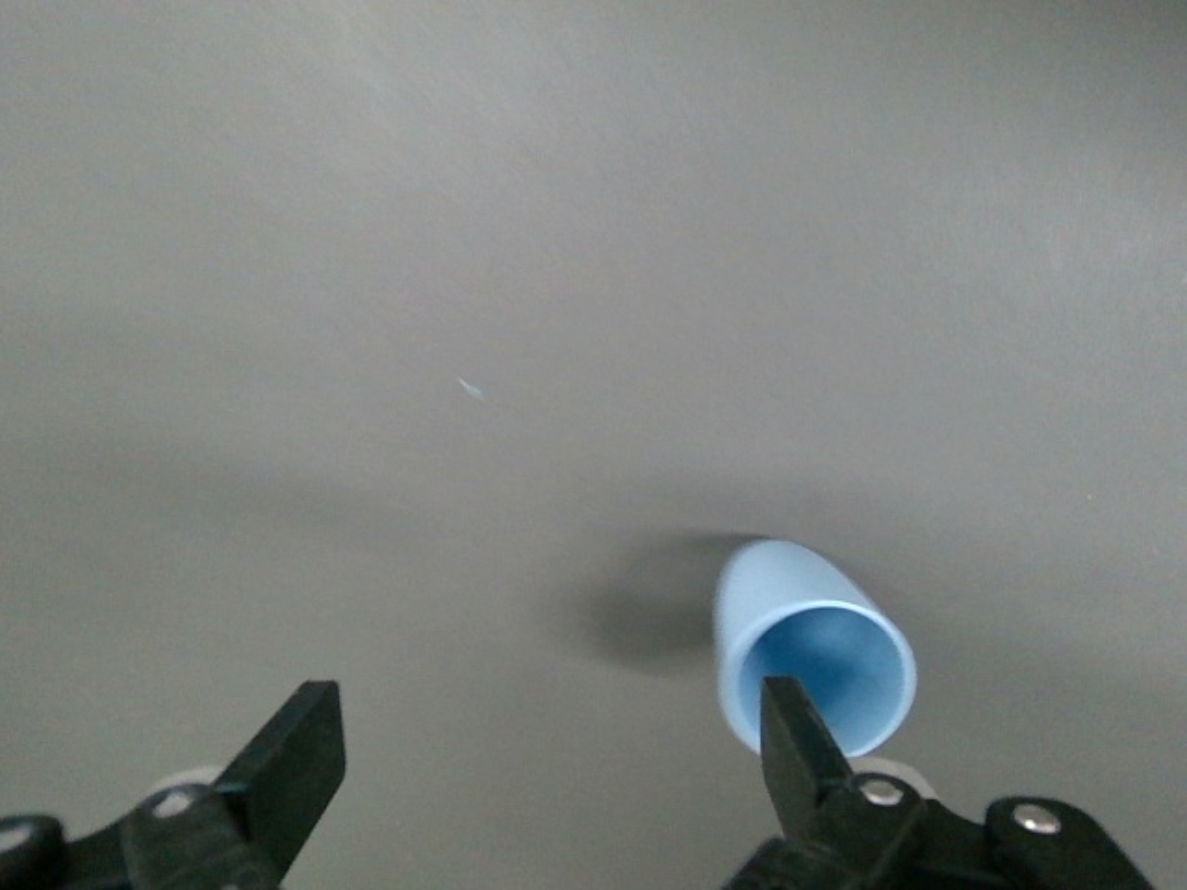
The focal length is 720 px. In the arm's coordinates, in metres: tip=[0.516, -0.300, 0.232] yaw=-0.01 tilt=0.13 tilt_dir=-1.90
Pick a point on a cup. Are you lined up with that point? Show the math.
Cup: pixel (781, 597)
Where the gripper would land: (597, 478)
Offset right in the image ≈ 0.083 m
Offset up in the image ≈ -0.033 m
Image right, in the arm's axes = (cos(yaw), sin(yaw)) = (cos(-0.01), sin(-0.01)) = (1.000, -0.010)
Image up, in the arm's axes = (-sin(yaw), cos(yaw)) = (0.010, 1.000)
Move = offset right · image right + offset up · image up = 0.083 · (1.000, -0.010) + (-0.033) · (0.010, 1.000) = (0.083, -0.034) m
Target = tip + move = (0.516, -0.300) + (0.083, -0.034) = (0.599, -0.334) m
Length of the move = √(0.083² + (-0.034)²) = 0.090 m
Lined up (within 0.02 m)? 0.090 ≥ 0.02, so no
